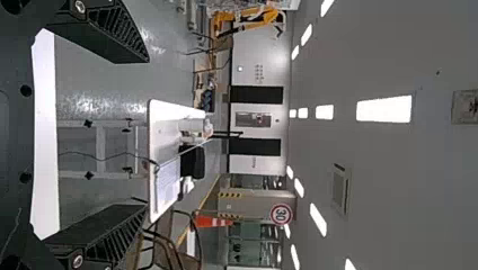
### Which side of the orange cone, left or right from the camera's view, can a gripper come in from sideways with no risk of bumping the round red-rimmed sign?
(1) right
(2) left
2

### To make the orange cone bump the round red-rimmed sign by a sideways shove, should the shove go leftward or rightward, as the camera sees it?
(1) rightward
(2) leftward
1

